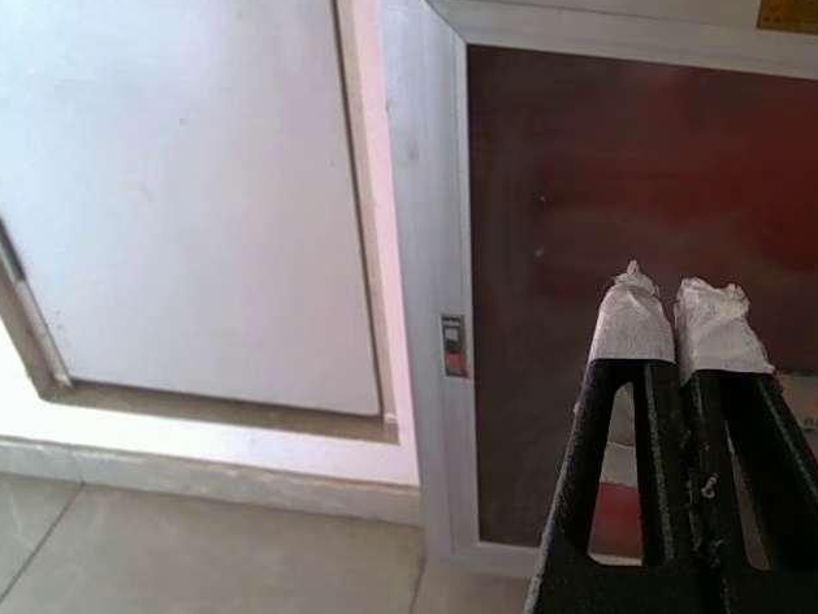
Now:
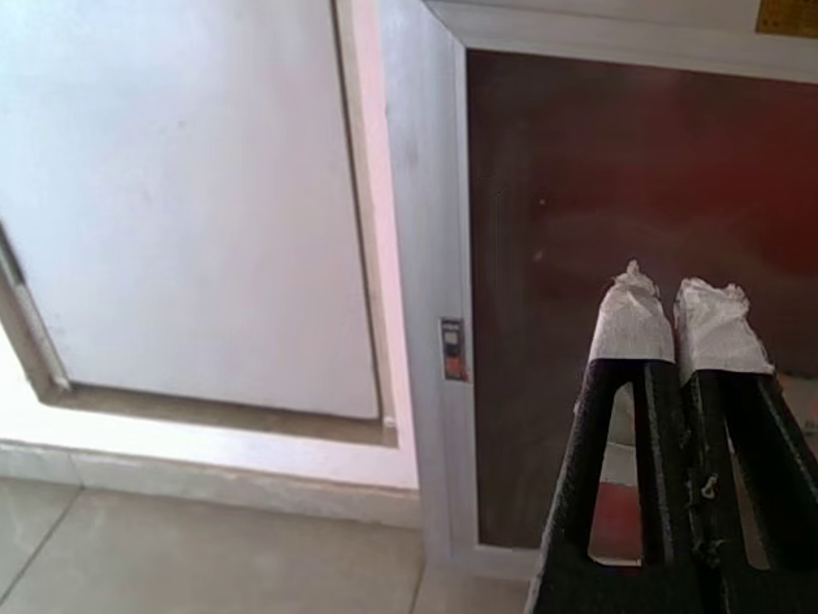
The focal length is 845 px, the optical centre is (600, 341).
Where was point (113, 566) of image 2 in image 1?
[114, 563]
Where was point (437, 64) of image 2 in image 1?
[438, 60]
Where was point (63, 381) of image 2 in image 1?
[63, 378]
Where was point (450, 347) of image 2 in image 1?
[451, 344]
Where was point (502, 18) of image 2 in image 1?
[503, 14]
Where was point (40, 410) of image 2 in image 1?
[41, 406]
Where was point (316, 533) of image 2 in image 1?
[317, 530]
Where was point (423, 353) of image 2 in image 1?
[423, 349]
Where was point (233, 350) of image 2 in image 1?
[234, 347]
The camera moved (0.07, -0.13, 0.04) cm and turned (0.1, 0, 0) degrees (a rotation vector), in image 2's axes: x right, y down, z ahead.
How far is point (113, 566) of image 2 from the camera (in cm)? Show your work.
In image 1: (114, 563)
Lens distortion: small
With the camera's turn undone = (114, 563) rotated by (-0.1, 0, 0) degrees = (114, 565)
Disparity in x = 114 − 113 = 1 px, too small to triangulate
Depth by eye ≈ 131.1 cm
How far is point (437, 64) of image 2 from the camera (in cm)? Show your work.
In image 1: (438, 60)
Lens distortion: small
With the camera's turn undone = (438, 60) rotated by (-0.1, 0, 0) degrees = (438, 62)
Disparity in y = 62 − 64 = -2 px, too small to triangulate
Depth by eye ≈ 70.5 cm
